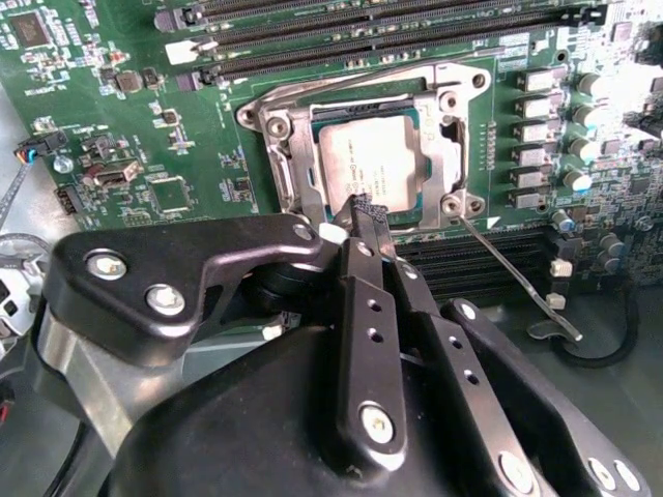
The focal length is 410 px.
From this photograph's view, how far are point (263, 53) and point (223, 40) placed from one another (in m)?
0.015

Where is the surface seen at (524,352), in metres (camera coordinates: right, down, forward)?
(0.096, 0.053, 0.202)

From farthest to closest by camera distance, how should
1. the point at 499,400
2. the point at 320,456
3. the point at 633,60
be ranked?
1. the point at 633,60
2. the point at 499,400
3. the point at 320,456

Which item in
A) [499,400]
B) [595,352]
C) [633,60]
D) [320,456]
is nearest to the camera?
[320,456]

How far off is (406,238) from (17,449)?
211 mm

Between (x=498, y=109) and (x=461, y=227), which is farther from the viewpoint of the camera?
(x=461, y=227)

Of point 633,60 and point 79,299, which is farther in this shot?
point 633,60

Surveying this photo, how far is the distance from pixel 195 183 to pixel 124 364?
131 millimetres

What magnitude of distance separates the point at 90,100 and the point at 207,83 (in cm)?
5.6

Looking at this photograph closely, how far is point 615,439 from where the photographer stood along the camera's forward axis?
0.160 metres

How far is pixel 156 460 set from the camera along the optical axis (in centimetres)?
5.2

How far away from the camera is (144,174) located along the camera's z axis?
185mm

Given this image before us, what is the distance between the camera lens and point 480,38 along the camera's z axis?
5.98 inches

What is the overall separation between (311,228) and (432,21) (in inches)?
3.72

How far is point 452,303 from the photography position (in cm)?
11.9

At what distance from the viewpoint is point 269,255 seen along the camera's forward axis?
0.100 meters

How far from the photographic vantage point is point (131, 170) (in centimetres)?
17.7

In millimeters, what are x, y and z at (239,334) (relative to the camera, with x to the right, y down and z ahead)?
(-52, 51, 235)

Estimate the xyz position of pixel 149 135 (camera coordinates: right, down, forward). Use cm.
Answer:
(-7.8, -4.8, 17.5)

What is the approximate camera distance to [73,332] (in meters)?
0.069

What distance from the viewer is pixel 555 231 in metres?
0.193

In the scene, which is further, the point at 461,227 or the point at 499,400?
the point at 461,227

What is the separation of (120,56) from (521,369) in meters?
0.176
